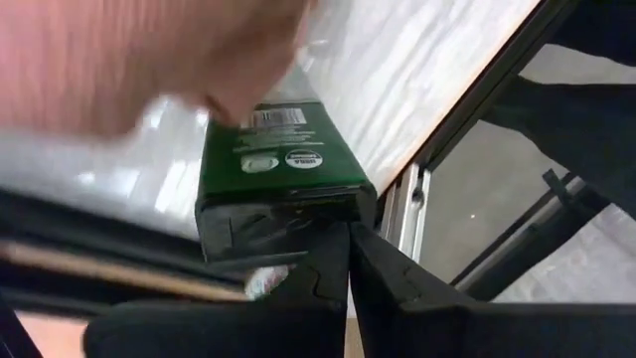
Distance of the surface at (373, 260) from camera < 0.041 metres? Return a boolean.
false

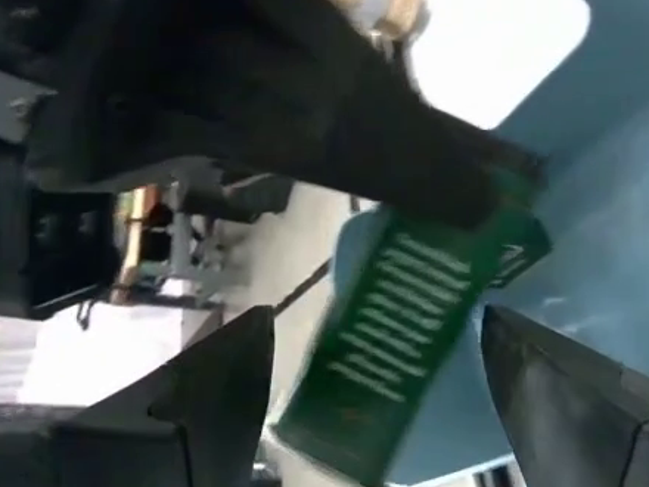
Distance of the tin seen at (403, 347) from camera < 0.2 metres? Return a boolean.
true

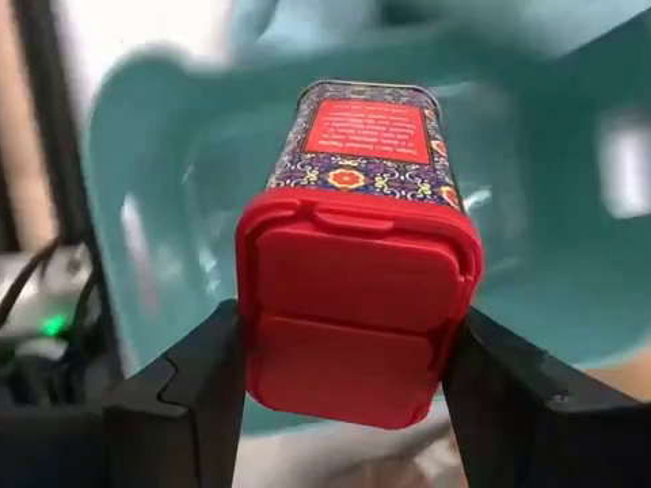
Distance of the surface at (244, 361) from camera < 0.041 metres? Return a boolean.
false

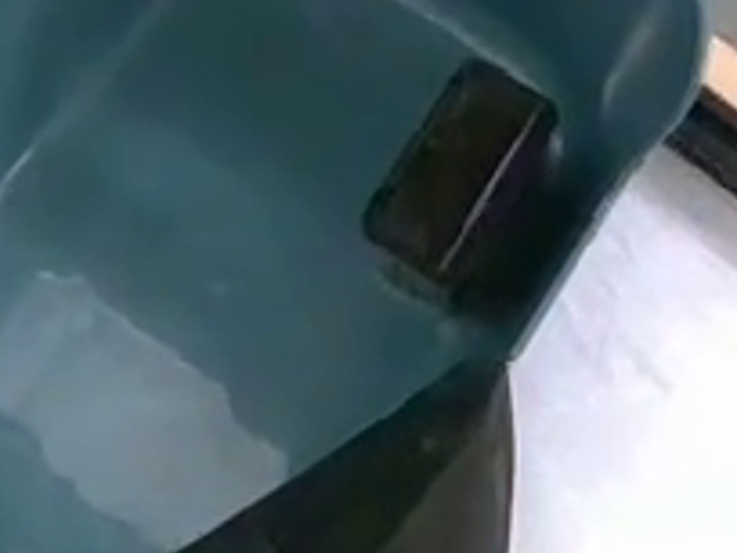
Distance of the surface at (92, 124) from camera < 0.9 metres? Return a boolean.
true

